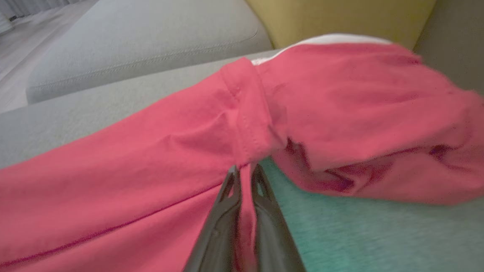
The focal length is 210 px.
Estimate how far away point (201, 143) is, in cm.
13.0
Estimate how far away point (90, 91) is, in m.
0.26
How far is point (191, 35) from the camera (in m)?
0.41
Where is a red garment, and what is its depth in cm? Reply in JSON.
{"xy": [370, 129], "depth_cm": 11.5}
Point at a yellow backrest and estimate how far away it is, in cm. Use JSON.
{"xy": [301, 12], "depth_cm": 36.9}
